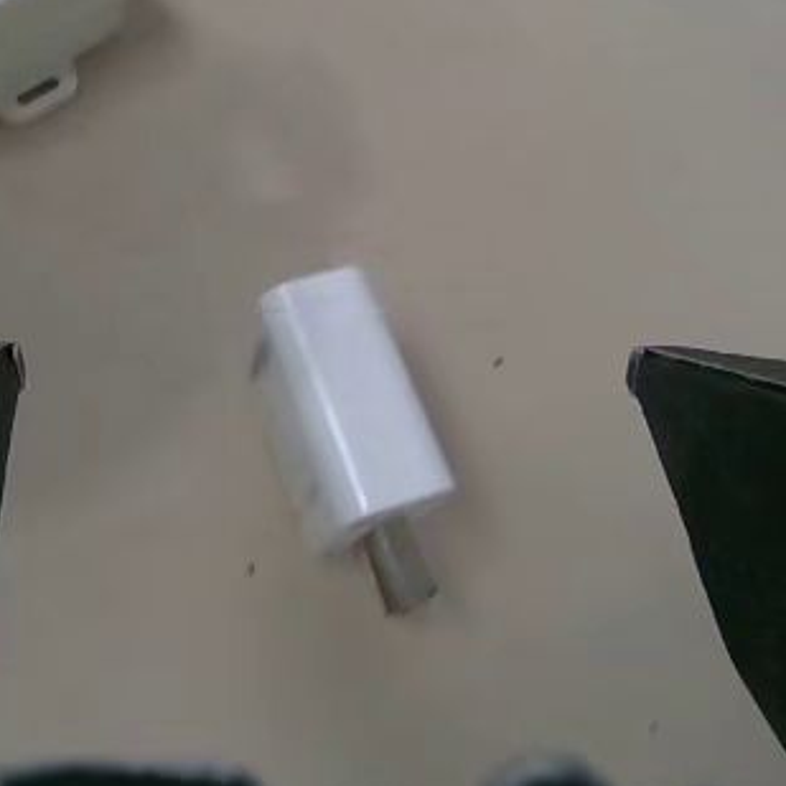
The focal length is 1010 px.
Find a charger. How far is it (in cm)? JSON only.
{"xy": [352, 428], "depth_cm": 17.5}
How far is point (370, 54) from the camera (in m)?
0.244
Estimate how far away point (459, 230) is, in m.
0.226
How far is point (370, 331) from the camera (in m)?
0.183
